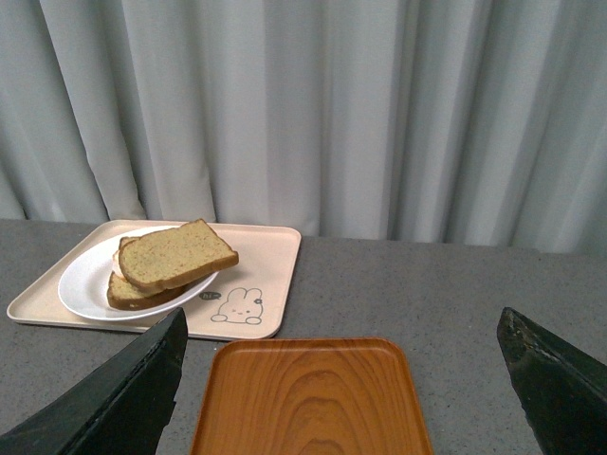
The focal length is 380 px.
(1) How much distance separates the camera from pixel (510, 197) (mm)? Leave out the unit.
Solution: 633
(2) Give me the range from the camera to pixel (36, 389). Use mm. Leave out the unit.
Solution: 419
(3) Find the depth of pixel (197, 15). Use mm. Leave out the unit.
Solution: 537
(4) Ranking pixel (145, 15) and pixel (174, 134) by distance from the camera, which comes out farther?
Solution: pixel (174, 134)
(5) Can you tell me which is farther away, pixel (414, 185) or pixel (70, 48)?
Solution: pixel (414, 185)
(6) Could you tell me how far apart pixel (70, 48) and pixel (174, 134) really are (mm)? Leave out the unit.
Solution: 180
